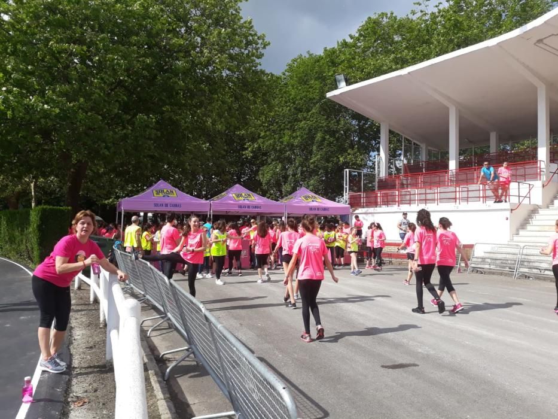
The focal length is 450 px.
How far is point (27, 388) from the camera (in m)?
4.219
